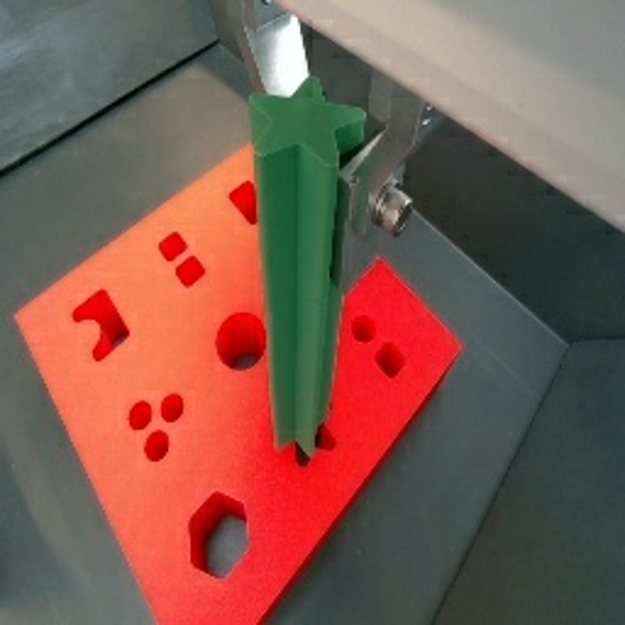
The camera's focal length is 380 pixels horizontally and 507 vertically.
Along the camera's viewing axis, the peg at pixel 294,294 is 15.3 cm out.
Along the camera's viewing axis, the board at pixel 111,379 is 25.3 cm out.
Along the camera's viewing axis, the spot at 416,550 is 26.5 cm out.
